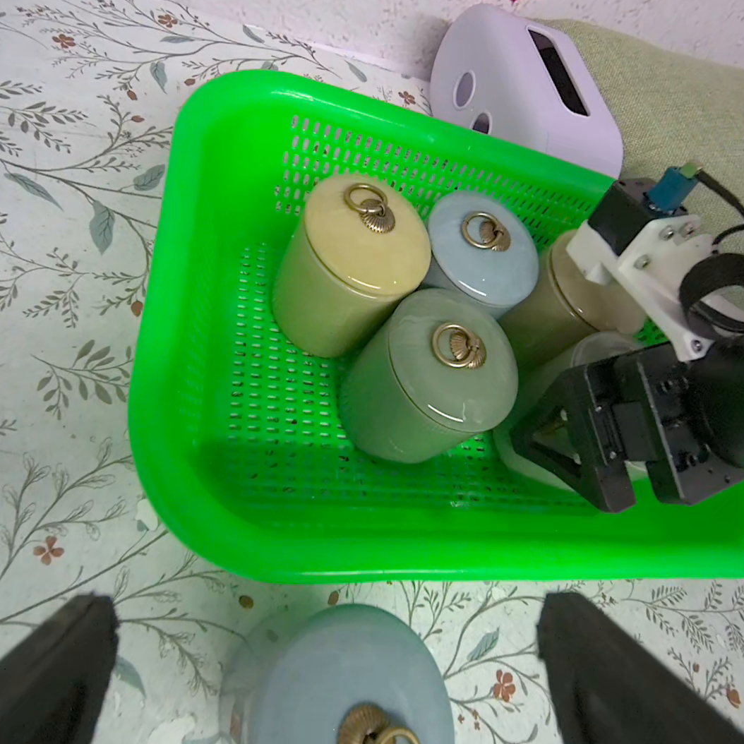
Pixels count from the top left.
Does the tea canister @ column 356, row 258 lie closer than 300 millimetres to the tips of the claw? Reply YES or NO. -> YES
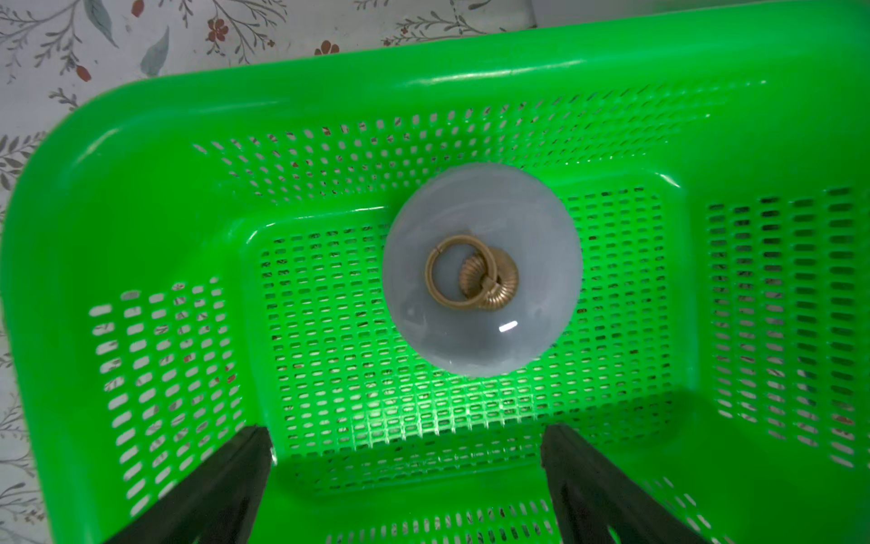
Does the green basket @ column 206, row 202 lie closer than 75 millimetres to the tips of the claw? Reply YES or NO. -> NO
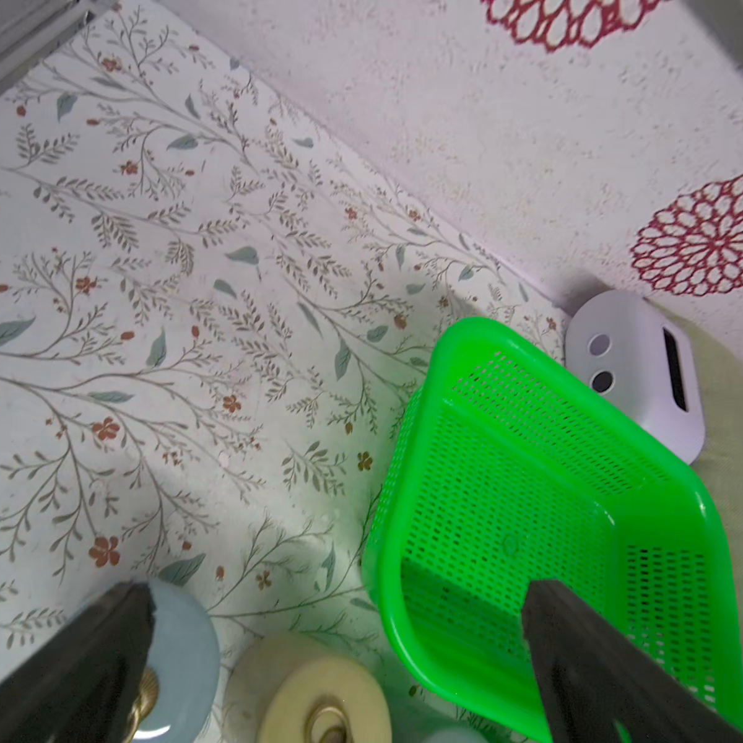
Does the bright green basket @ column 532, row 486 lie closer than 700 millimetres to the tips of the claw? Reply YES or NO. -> YES
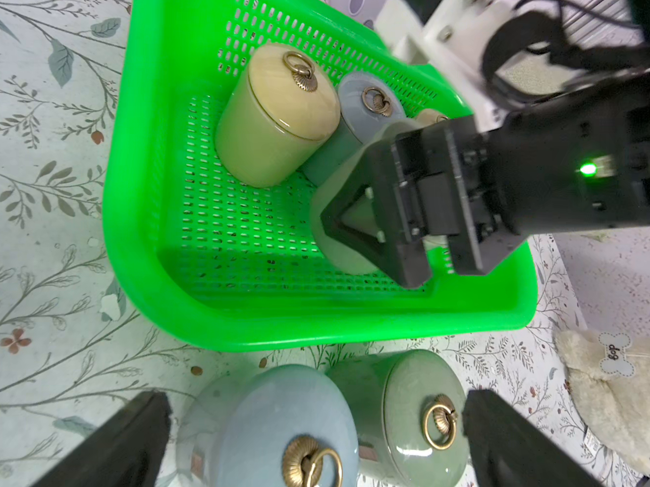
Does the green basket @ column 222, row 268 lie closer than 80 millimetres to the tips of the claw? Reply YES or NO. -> NO
